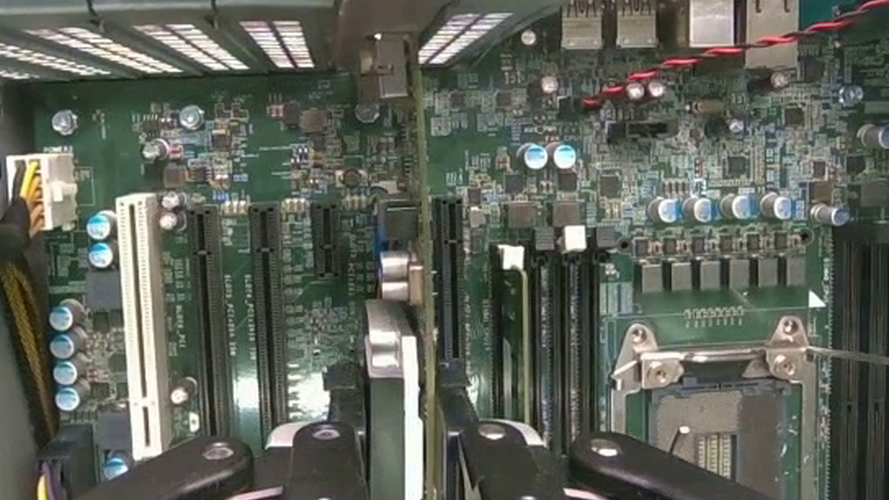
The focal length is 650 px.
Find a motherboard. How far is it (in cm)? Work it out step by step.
Location: (638, 216)
Opposite edges: (50, 287), (836, 264)
Size in pixels = √((836 − 50)² + (287 − 264)²) = 786 px
Actual size ≈ 27.5 cm
Distance = focal length × actual size / size in pixels = 650 × 27.5 / 786 = 22.7 cm
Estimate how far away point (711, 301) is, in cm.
22.6
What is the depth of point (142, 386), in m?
0.21
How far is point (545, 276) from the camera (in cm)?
22.1
